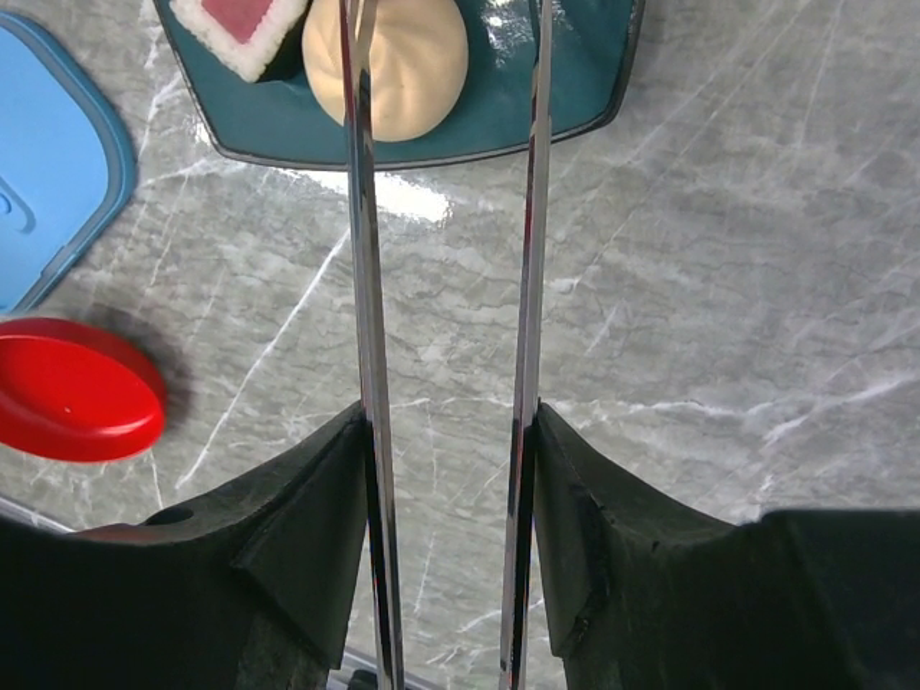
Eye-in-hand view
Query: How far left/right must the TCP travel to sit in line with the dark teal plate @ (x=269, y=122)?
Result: Left by 0.079 m.
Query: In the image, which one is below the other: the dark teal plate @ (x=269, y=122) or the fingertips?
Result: The fingertips.
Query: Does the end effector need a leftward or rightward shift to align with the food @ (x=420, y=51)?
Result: Left.
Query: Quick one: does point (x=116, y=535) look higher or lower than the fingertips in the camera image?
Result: Lower.
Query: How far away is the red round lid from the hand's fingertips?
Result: 0.317 m.
